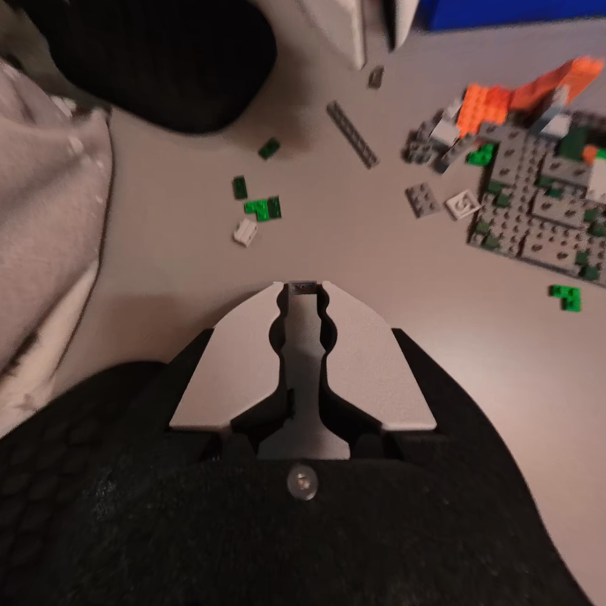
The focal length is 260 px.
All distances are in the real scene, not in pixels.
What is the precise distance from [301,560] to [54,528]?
183mm

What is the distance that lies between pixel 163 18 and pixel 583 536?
450 mm

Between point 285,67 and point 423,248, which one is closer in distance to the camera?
point 423,248

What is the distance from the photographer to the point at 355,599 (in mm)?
37

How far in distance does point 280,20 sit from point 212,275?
0.769 ft

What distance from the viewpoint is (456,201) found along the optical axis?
0.18m

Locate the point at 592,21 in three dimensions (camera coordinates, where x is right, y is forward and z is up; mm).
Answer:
(240, 210, 233)

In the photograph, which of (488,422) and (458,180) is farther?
(458,180)

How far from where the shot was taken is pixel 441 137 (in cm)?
18.5

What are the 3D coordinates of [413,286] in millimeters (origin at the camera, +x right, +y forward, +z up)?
(76, 176, 12)

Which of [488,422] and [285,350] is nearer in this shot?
[488,422]

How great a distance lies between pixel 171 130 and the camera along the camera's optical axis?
0.671 ft

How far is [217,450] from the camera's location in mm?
63

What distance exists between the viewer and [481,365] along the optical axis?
0.16 m

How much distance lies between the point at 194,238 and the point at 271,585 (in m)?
0.19

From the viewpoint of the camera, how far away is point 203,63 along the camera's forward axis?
0.633ft

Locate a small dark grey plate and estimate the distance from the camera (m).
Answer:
(302,289), 0.143 m

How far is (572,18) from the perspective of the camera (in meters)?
0.21
